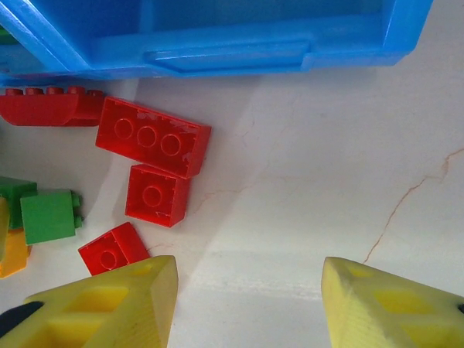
Lateral avoidance of the green lego at pixel (50, 220): which direction should the gripper move?
Answer: right
The gripper stays where it is. In which sideways direction in the picture should the green brick at pixel (12, 189) be moved to line up with it?
Answer: right
Would a 200 mm advance of the gripper push its fingertips past the spot where they're even with the green lego at pixel (50, 220)? Answer yes or no.
Answer: yes
Does moving the gripper forward 200 mm result in the fingertips stopping short of the green brick at pixel (12, 189)? Answer yes or no.
Answer: no
